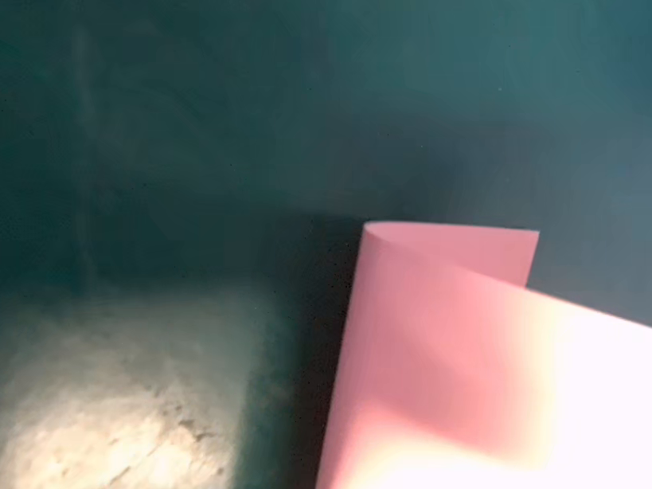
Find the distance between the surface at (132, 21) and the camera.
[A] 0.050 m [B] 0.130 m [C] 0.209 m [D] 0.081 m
D
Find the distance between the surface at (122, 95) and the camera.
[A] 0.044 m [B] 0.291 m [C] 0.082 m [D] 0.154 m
C
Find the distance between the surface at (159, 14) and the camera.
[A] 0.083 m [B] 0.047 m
A
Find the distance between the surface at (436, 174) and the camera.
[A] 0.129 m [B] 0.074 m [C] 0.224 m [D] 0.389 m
A
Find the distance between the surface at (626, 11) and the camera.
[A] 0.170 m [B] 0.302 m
A
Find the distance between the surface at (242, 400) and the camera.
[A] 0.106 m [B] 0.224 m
A
